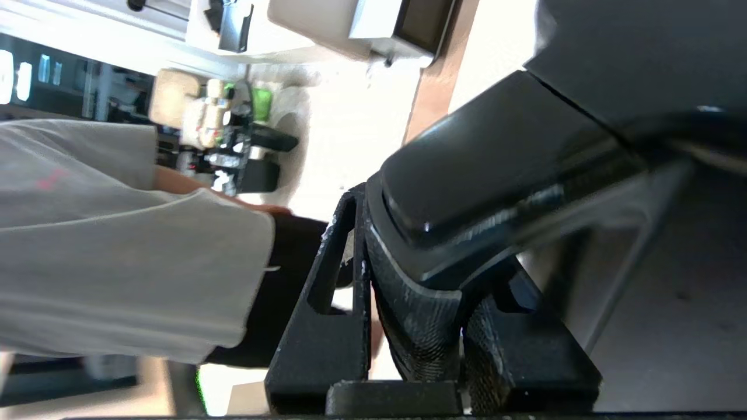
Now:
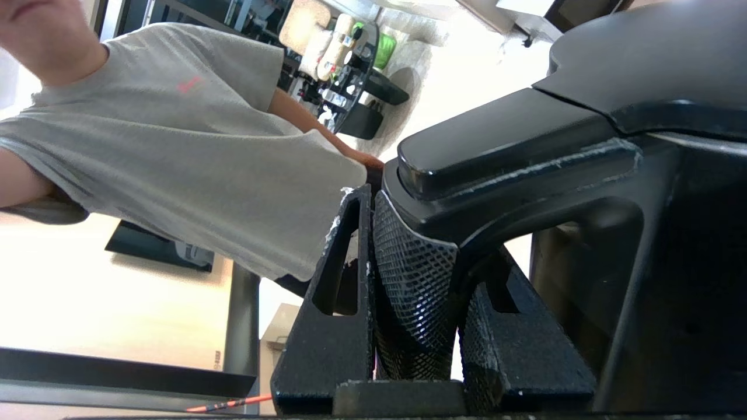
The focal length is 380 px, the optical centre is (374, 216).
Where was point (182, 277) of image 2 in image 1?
[106, 402]
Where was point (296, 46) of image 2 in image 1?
[172, 122]
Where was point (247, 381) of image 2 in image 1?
out of view
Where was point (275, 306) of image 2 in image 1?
[226, 393]
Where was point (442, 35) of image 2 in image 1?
[312, 75]
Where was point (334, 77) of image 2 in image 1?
[218, 141]
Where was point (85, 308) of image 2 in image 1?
out of view
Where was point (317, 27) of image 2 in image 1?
[188, 98]
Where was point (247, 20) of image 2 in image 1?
[110, 108]
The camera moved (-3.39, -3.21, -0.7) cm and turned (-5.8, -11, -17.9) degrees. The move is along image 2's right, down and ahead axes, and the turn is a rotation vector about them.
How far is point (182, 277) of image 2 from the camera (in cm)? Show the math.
Match in image 1: (106, 402)
Lens distortion: small
With the camera's turn undone = (106, 402) rotated by (5.8, 11, 17.9) degrees = (178, 272)
Shift in y = 272 - 277 = -5 px, too small to triangulate
Depth by eye: about 268.7 cm
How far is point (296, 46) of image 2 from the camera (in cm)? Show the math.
Match in image 1: (172, 122)
Lens distortion: small
With the camera's turn undone = (172, 122) rotated by (5.8, 11, 17.9) degrees = (293, 43)
Shift in x = 293 - 296 = -3 px, too small to triangulate
Depth by eye: about 369.2 cm
